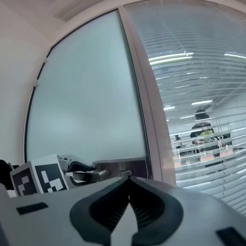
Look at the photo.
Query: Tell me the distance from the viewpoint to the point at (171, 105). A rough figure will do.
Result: 24 centimeters
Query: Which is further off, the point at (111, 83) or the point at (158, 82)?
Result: the point at (111, 83)
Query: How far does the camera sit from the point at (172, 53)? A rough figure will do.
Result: 28 centimeters
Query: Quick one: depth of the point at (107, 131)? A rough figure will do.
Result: 30 centimeters
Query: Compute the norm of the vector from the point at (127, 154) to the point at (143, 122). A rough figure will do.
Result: 11 centimeters
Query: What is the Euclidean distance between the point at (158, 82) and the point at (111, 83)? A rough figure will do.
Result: 17 centimeters
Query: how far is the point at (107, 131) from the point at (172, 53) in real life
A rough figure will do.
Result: 37 centimeters
